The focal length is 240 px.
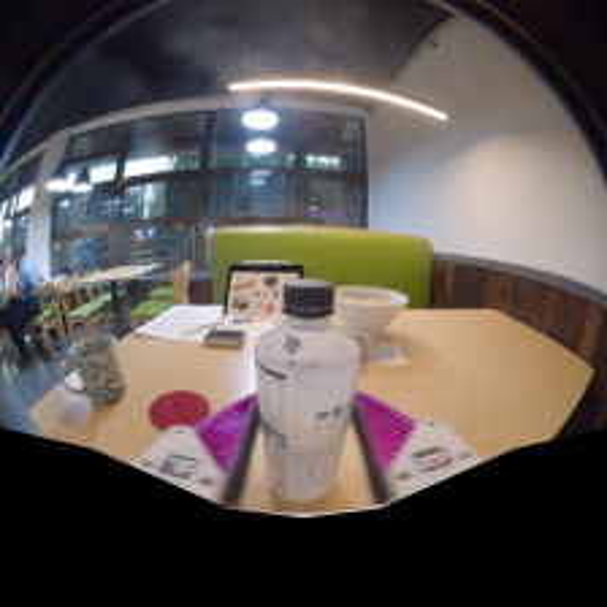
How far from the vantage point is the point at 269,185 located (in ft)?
8.898

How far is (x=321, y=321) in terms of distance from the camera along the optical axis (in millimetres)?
116

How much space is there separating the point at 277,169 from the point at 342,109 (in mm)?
1279

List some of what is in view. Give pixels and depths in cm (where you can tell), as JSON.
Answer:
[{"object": "green upholstered bench", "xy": [340, 264], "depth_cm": 125.5}, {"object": "long strip light", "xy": [340, 88]}, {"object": "light wooden table", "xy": [462, 348], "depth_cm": 47.4}]

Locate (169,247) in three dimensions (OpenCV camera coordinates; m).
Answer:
(-1.762, -0.704, 2.658)

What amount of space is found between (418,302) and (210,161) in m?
2.862

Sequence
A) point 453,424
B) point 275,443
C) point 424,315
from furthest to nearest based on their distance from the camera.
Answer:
1. point 424,315
2. point 453,424
3. point 275,443

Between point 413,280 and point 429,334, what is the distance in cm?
81.2

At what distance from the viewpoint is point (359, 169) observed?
2.830m

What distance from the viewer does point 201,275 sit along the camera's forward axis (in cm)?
261.9

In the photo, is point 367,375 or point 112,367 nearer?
point 112,367

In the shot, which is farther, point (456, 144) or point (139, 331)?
point (456, 144)

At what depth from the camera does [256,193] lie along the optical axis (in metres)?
2.712

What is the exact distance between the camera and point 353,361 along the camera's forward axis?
0.108 metres

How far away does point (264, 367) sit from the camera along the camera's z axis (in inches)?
4.17

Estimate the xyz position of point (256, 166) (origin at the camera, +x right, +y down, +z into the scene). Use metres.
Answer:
(-0.621, -1.721, 2.611)

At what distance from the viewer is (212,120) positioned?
2.265 meters

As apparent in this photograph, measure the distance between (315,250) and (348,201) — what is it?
2.071 metres
